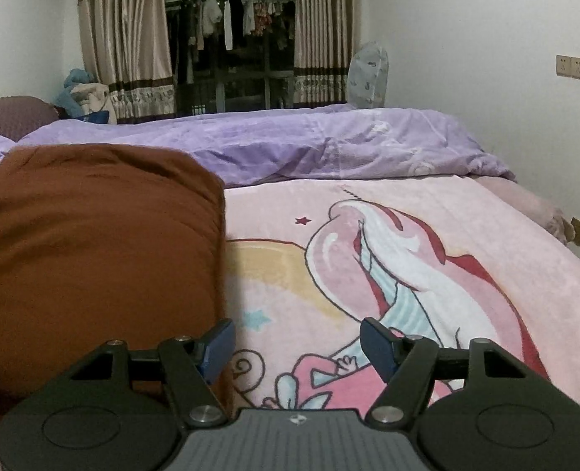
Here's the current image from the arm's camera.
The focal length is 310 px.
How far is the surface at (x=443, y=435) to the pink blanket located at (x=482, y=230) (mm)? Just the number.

487

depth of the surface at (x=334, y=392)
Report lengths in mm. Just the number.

214

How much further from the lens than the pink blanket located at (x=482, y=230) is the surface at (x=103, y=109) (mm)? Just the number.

1498

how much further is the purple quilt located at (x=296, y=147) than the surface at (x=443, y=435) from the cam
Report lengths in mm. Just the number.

606

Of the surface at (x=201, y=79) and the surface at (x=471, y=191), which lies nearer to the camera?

surface at (x=471, y=191)

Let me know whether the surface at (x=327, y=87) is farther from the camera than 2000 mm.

yep

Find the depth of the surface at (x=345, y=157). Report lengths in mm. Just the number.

647

